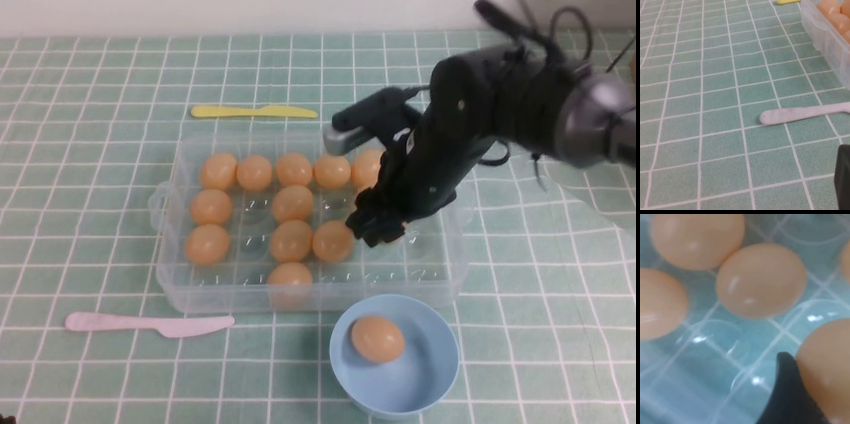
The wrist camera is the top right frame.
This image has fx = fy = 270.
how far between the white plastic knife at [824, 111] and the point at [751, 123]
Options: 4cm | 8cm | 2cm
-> 8cm
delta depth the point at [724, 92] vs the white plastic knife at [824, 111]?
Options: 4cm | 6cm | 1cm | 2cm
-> 6cm
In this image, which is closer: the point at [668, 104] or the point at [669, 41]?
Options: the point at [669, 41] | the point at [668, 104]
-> the point at [668, 104]
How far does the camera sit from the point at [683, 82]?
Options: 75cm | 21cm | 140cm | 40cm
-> 40cm
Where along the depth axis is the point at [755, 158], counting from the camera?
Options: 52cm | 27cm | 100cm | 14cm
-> 27cm
